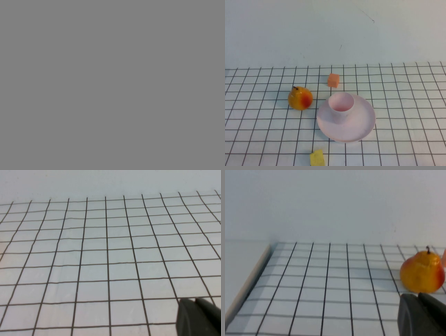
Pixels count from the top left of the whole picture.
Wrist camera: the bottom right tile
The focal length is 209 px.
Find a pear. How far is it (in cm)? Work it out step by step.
Position in the image: (422, 272)
Opposite edges: (412, 256), (435, 291)
Size in pixels = √((435 - 412)² + (291 - 256)²) = 42 px
Real size ≈ 7.1 cm
Depth = focal length · real size / size in pixels = 209 · 7.1 / 42 = 35.3 cm
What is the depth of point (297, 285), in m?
0.388
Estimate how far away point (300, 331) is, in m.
0.299
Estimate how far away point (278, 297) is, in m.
0.360
